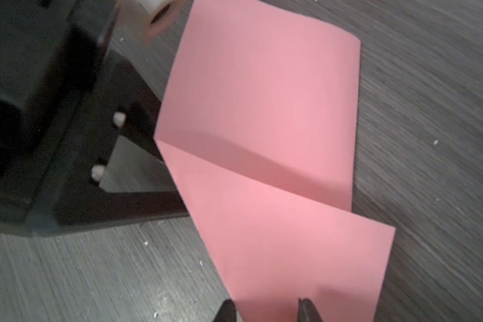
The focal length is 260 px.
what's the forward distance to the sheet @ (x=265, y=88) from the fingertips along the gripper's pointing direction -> 9.7 cm
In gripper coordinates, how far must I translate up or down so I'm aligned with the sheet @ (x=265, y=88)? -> up: 5.5 cm
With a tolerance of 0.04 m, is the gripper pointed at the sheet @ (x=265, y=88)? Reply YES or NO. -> NO
